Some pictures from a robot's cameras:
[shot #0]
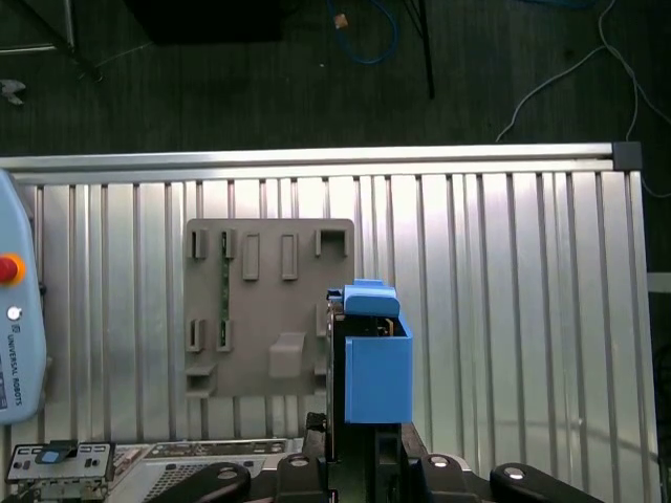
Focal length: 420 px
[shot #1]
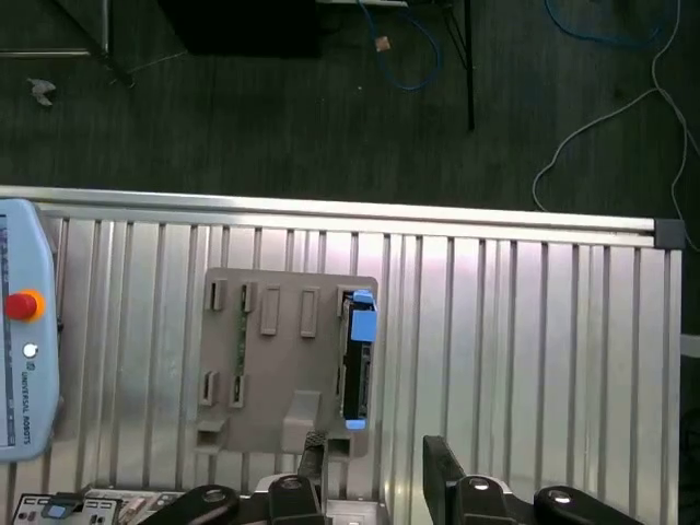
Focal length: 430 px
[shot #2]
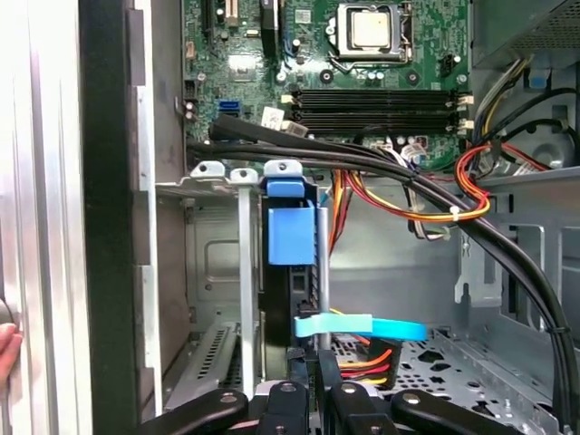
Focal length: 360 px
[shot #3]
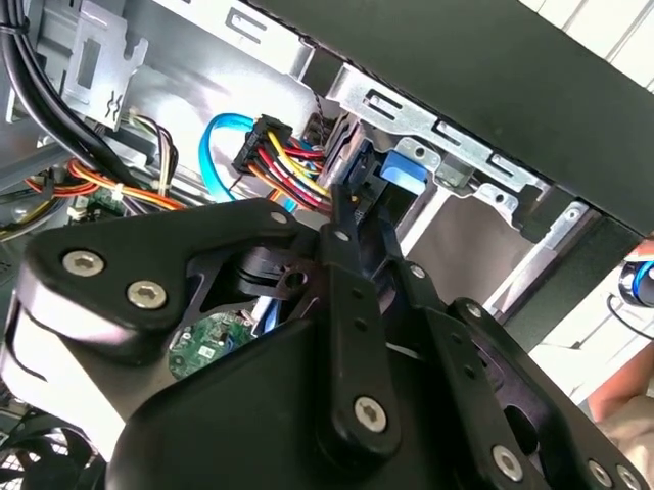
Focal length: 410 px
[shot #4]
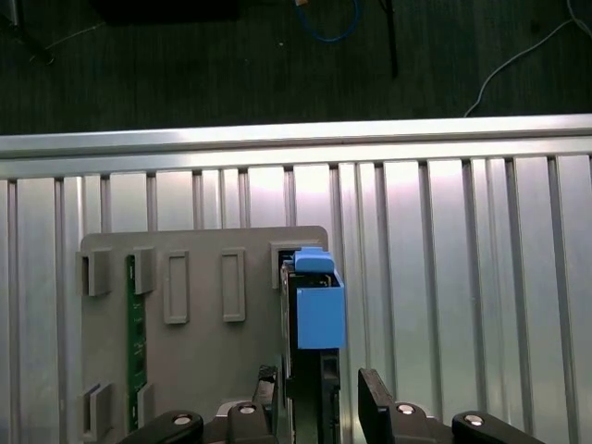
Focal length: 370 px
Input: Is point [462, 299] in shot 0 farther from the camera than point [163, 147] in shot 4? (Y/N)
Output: Y.
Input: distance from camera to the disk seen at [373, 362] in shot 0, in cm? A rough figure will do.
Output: 12 cm.
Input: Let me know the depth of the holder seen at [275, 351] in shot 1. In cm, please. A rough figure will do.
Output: 55 cm.
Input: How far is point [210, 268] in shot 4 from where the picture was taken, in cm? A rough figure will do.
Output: 30 cm.
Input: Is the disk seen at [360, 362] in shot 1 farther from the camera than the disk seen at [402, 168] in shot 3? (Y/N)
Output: Y.
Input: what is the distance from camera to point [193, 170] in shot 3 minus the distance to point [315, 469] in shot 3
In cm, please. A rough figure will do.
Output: 25 cm.
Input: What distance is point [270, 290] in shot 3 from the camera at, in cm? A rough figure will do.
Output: 11 cm.
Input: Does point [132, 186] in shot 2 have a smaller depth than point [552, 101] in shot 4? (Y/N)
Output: Y.
